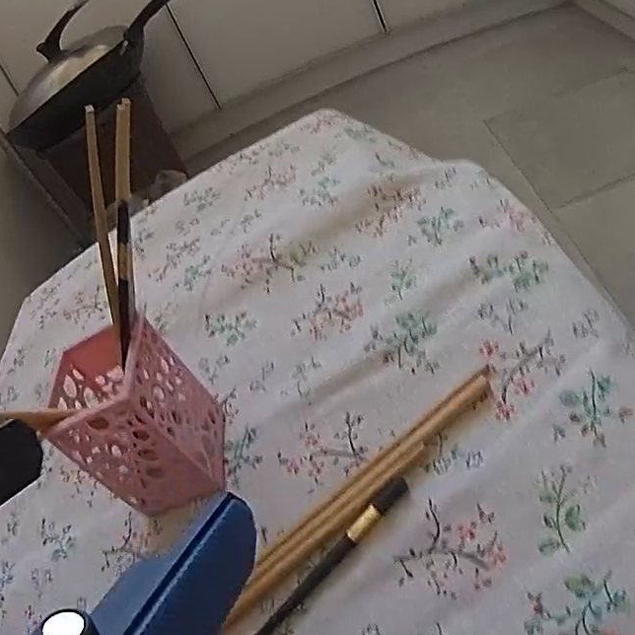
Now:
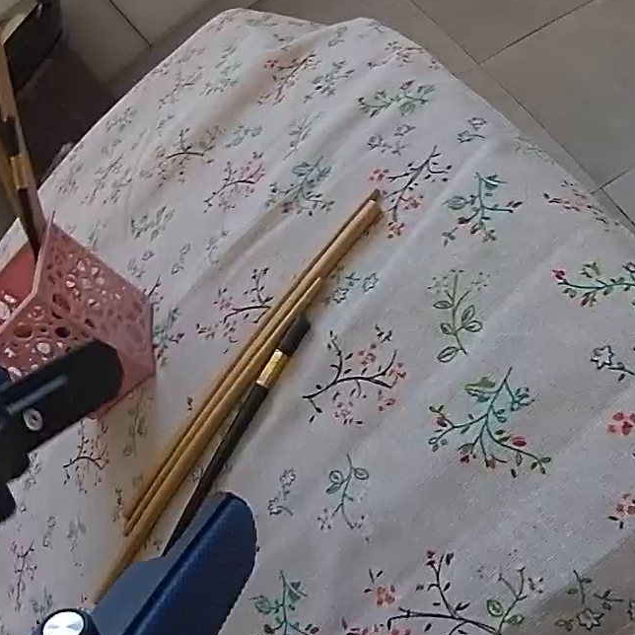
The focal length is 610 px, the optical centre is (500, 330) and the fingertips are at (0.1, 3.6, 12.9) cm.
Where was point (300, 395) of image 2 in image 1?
[391, 555]
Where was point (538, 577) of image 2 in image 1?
out of view
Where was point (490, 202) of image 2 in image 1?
[602, 405]
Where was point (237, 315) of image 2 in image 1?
[325, 456]
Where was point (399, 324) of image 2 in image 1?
[502, 508]
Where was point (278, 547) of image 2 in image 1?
out of view
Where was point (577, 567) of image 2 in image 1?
out of view
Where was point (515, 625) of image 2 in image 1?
out of view
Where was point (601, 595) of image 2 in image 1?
out of view
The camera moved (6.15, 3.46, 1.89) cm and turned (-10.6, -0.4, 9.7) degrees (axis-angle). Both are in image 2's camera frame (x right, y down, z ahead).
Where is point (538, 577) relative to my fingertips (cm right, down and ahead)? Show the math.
In image 1: out of view, so can't triangulate
Depth ≈ 21.2 cm
Right of the camera ≈ 1.4 cm
Down from the camera ≈ 9.1 cm
From the fingertips = (right, down, depth) − fingertips = (1.4, 9.1, 21.2) − (0.1, 3.6, 12.9) = (1.3, 5.5, 8.3) cm
Between the fingers? no
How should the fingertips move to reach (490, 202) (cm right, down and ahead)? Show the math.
In image 1: (602, 405)
Lens distortion: small
Without the rotation = (602, 405) rotated by (10.6, 0.4, -9.7) degrees = (608, 274)
Parallax in x = 608 − 490 = 118 px
Pixels from centre = 608 − 500 = 108 px
Depth = (focal length × move right − pixels from centre × move ahead) / parallax = (610 × 6.15 − 108 × 1.89) / 118 = (3751.5 − 204.12) / 118 = 3547.38 / 118 = 30.1 cm
Right of the camera = (x − centre x) × depth / focal length = (490 − 500) × 30.1 / 610 = -0.5 cm
Down from the camera = (y − centre y) × depth / focal length = (202 − 330) × 30.1 / 610 = -6.3 cm
From the fingertips = (right, down, depth) − fingertips = (-0.5, -6.3, 30.1) − (0.1, 3.6, 12.9) = (-0.6, -9.9, 17.2) cm
Between the fingers? no
